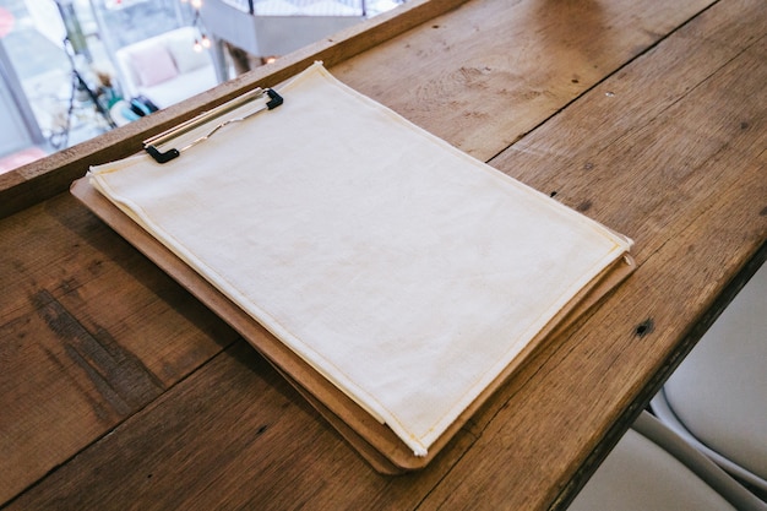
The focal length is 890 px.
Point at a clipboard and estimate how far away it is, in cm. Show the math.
Pixel: (306, 374)
Edge pixels: (71, 188), (498, 389)
Size in the image = sqrt((498 - 71)**2 + (389 - 188)**2) = 472 px
Actual size ~ 29.1 cm
Distance = focal length * actual size / size in the image = 890 * 29.1 / 472 = 54.9 cm
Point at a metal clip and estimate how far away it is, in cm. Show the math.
Pixel: (206, 118)
Edge pixels: (147, 152), (276, 92)
Size in the image = sqrt((276 - 147)**2 + (152 - 92)**2) = 142 px
Actual size ~ 10.8 cm
Distance = focal length * actual size / size in the image = 890 * 10.8 / 142 = 67.7 cm
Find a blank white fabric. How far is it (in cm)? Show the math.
Pixel: (370, 248)
Edge pixels: (98, 167), (550, 317)
Size in the image = sqrt((550 - 98)**2 + (317 - 167)**2) = 476 px
Actual size ~ 32.5 cm
Distance = focal length * actual size / size in the image = 890 * 32.5 / 476 = 60.8 cm
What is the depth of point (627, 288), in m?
0.610
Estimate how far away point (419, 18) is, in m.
0.914
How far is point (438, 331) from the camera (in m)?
0.554
